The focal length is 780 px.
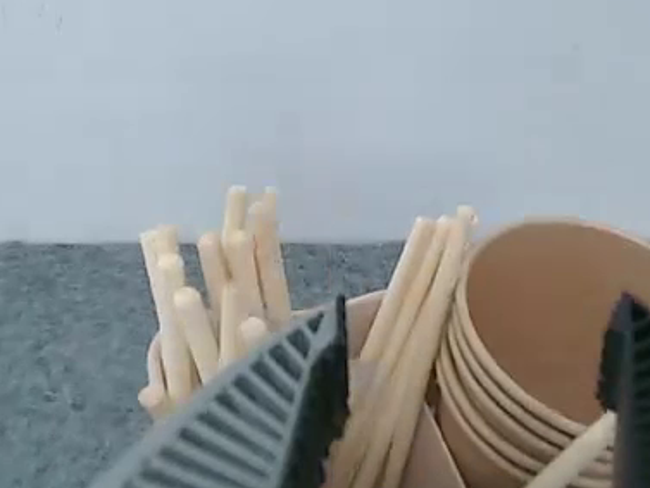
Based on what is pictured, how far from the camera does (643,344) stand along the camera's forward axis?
0.358 feet

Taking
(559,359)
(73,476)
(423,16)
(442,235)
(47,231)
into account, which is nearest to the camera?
(442,235)

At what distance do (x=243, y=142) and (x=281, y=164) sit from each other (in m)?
0.026

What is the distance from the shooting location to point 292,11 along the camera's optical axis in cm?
36.5

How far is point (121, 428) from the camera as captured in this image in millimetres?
353

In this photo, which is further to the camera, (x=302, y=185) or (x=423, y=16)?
(x=302, y=185)

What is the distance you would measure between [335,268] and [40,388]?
0.165 metres

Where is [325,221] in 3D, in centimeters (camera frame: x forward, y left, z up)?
(45.9, 0.0, 1.3)

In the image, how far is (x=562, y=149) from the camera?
0.462m

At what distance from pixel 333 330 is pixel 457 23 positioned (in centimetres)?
30.2

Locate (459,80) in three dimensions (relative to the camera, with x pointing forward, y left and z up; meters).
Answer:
(0.411, -0.072, 0.088)

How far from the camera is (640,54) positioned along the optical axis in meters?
0.423

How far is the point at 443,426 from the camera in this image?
0.658 ft

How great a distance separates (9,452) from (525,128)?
0.305 m

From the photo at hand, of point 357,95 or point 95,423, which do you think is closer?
point 95,423

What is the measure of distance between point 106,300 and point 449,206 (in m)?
0.203

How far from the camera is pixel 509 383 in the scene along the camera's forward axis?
17.6 cm

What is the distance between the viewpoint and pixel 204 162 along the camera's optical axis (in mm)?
414

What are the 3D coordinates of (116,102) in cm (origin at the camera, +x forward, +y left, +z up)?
(38.0, 9.8, 6.7)

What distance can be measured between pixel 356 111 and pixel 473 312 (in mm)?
212

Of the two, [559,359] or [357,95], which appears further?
[357,95]

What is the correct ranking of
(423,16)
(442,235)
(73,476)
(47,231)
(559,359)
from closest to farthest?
(442,235) → (559,359) → (73,476) → (423,16) → (47,231)

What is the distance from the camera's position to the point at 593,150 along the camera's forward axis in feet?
1.531
